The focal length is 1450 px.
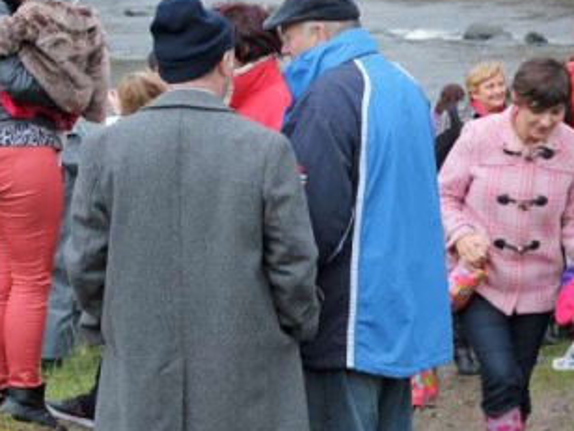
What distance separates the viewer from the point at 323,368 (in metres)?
4.37

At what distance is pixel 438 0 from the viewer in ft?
125

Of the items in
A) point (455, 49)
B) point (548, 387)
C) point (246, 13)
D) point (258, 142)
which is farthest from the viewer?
point (455, 49)

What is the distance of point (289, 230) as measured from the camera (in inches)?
154

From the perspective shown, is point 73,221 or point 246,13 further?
point 246,13

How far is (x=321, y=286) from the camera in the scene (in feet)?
14.3

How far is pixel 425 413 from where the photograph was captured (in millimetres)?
7857

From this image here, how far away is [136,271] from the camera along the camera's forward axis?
3944mm

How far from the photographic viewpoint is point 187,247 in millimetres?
3906

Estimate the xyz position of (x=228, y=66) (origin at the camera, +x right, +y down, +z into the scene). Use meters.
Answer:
(-0.17, -0.43, 4.15)

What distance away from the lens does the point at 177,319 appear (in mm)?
3918

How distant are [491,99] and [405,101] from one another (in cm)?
444

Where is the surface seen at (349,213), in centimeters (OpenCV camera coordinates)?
(19, -1, 431)

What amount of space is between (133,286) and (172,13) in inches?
29.9

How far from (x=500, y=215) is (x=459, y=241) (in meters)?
0.29

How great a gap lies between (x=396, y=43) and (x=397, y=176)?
25836 millimetres

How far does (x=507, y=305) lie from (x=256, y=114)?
4.02 feet

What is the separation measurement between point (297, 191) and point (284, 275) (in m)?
0.23

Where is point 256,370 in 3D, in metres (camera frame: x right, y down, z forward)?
(-0.08, 0.42, 3.95)

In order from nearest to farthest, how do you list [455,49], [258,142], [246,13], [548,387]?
[258,142]
[246,13]
[548,387]
[455,49]

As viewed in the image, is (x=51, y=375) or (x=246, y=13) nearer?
(x=246, y=13)

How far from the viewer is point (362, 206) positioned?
171 inches

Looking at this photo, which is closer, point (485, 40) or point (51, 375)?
point (51, 375)
